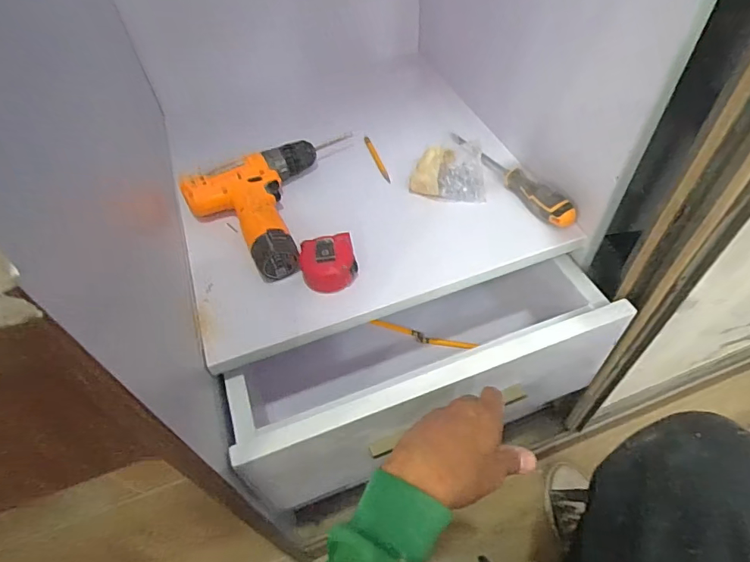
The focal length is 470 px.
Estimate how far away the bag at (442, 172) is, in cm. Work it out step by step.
Edge pixels: (408, 181), (484, 181)
Real span: about 10.2 cm
Span in the image = 484 - 408 = 76 px
Distance = focal length * real span / span in the image = 470 * 10.2 / 76 = 63.1 cm
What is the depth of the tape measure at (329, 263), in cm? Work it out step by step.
Edge pixels: (328, 235), (328, 293)
Real span: about 6.7 cm
Span in the image = 293 - 235 = 58 px
Distance = focal length * real span / span in the image = 470 * 6.7 / 58 = 54.3 cm
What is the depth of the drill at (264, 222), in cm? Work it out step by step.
Edge pixels: (180, 192), (351, 135)
Real span: about 23.8 cm
Span in the image = sqrt((351 - 180)^2 + (192 - 135)^2) = 180 px
Distance = focal length * real span / span in the image = 470 * 23.8 / 180 = 62.1 cm
